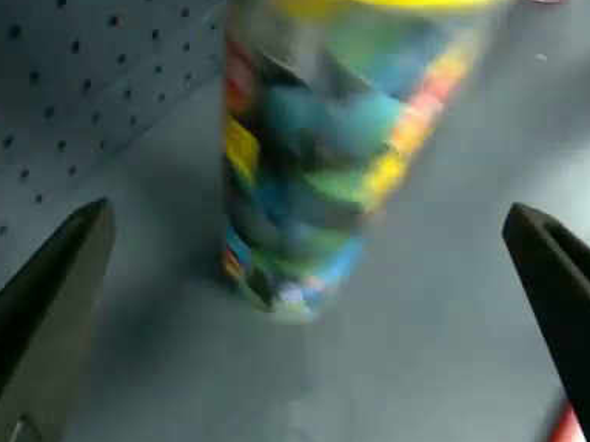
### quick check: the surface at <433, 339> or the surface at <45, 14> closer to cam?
surface at <45, 14>

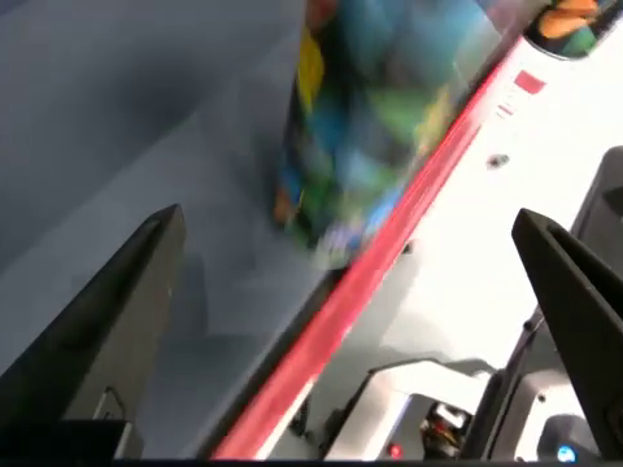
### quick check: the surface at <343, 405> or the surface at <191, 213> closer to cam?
surface at <191, 213>

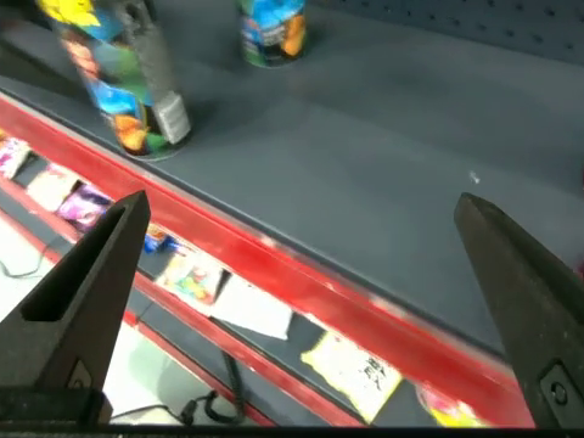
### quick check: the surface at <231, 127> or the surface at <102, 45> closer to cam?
surface at <102, 45>

